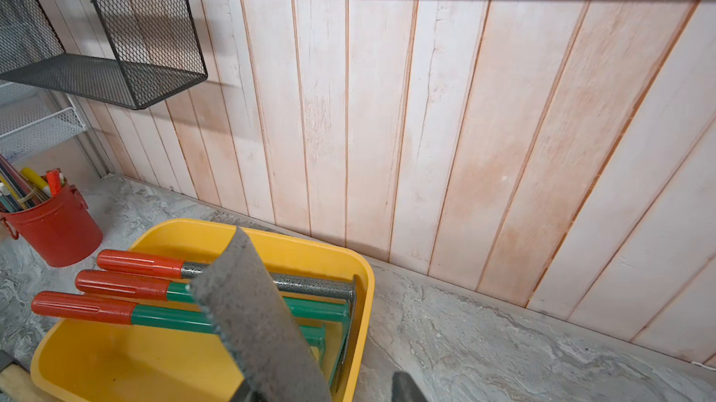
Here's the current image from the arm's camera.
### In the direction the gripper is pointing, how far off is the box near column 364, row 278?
263 millimeters

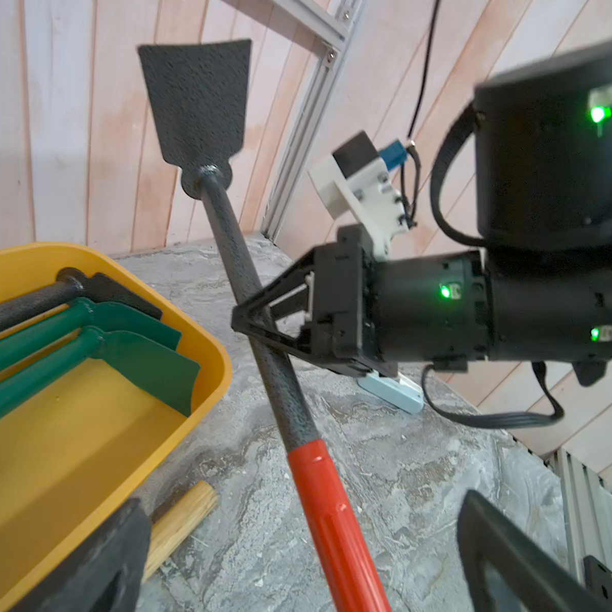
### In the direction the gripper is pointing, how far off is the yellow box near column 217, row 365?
215 millimeters

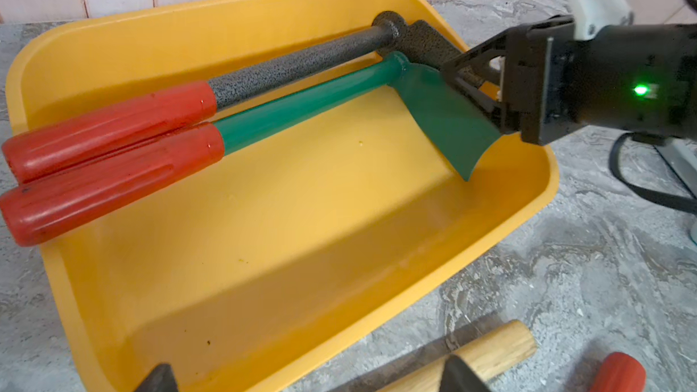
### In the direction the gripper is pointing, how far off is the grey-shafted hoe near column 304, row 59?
241 millimeters

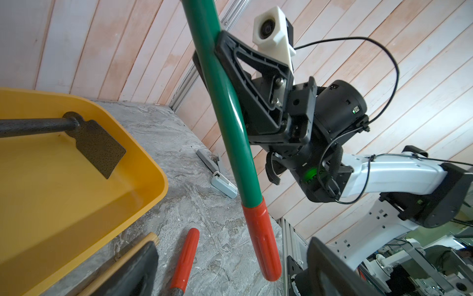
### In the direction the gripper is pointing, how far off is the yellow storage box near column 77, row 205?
129 millimeters

